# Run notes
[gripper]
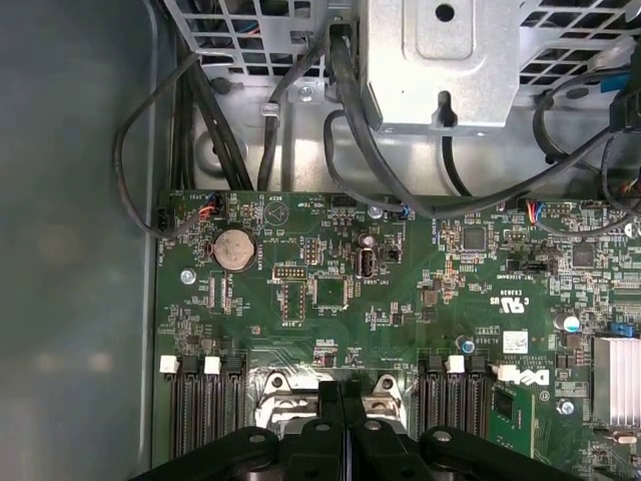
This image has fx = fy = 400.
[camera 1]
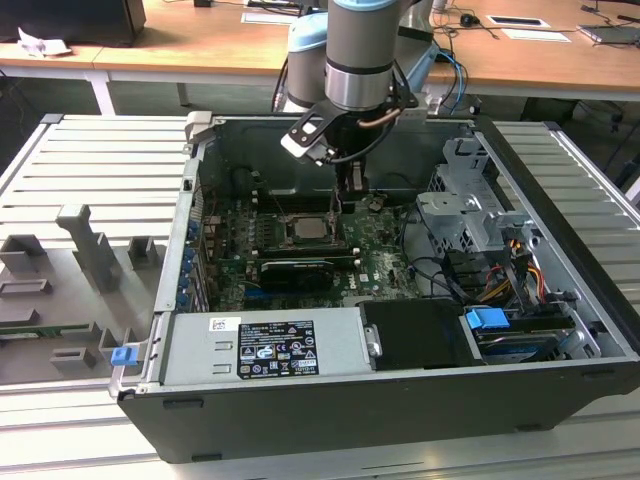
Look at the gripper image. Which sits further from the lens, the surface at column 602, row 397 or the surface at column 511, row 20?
The surface at column 602, row 397
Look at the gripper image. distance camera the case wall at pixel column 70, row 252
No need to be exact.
133 millimeters
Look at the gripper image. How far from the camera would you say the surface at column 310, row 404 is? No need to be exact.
192 millimeters
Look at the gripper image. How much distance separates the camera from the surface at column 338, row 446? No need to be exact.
97 millimeters
